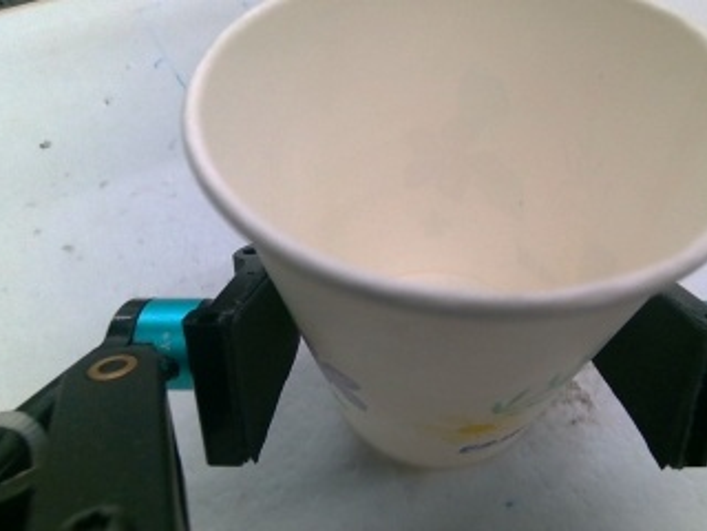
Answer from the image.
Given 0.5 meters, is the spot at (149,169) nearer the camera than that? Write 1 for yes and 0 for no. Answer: 1
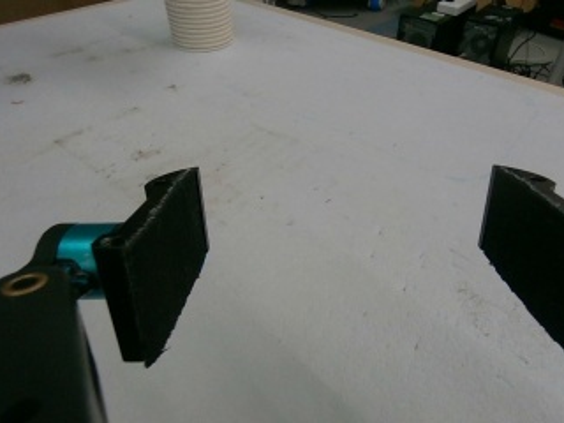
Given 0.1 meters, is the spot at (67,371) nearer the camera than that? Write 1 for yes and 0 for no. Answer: 1
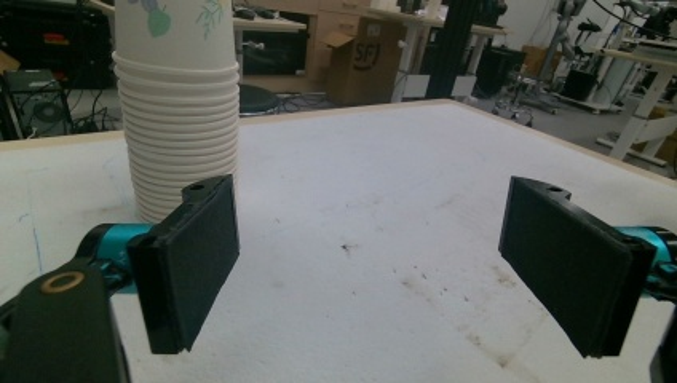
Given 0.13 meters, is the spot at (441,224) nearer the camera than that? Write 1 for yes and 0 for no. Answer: 0
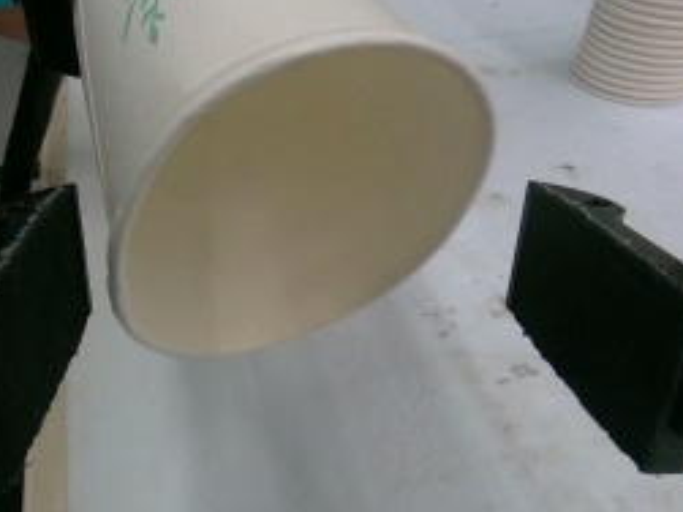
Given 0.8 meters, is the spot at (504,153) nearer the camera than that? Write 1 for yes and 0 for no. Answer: 1
